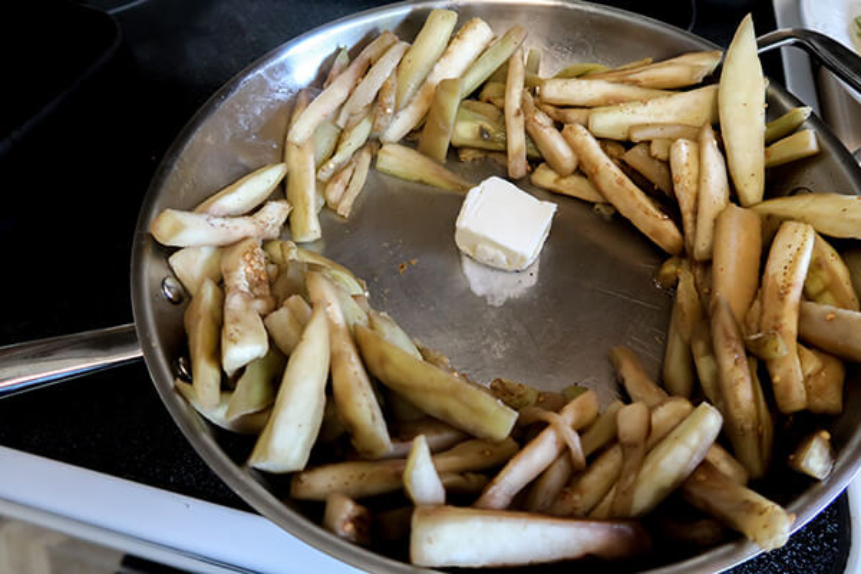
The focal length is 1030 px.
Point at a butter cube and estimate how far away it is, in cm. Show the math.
Pixel: (502, 226)
Edges: (458, 215), (547, 234)
Size in pixels = √((547 − 458)² + (234 − 215)²) = 91 px
Physical size ≈ 3.7 cm
Depth = focal length × physical size / size in pixels = 1030 × 3.7 / 91 = 41.9 cm
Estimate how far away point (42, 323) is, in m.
0.430
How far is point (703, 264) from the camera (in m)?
0.411
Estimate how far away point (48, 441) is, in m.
0.393
